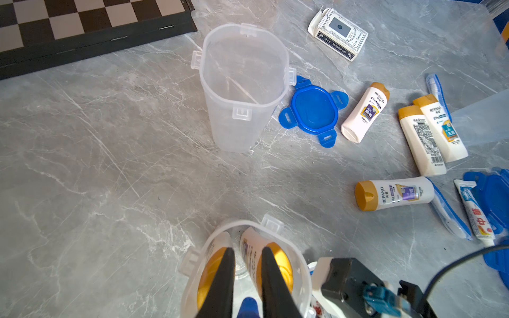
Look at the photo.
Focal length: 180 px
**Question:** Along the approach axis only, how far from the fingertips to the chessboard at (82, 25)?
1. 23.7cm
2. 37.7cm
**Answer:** 1. 23.7cm

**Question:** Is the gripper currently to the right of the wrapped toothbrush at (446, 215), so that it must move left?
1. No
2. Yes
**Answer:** 1. No

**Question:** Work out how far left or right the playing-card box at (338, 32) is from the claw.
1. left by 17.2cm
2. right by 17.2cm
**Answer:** 2. right by 17.2cm

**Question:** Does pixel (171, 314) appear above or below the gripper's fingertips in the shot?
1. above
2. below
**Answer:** 2. below

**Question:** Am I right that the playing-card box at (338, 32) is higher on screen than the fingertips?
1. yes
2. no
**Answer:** 1. yes

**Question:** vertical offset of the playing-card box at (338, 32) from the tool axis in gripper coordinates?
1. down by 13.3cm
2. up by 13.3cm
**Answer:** 2. up by 13.3cm

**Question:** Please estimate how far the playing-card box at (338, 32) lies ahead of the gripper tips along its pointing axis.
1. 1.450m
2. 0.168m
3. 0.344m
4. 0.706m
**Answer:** 3. 0.344m

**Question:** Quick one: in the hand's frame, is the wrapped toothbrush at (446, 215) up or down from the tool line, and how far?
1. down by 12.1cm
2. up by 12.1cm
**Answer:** 1. down by 12.1cm

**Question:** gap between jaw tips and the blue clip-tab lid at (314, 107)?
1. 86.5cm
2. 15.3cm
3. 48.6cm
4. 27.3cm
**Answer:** 4. 27.3cm

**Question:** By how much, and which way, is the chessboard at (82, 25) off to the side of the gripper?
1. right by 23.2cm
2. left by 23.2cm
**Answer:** 2. left by 23.2cm

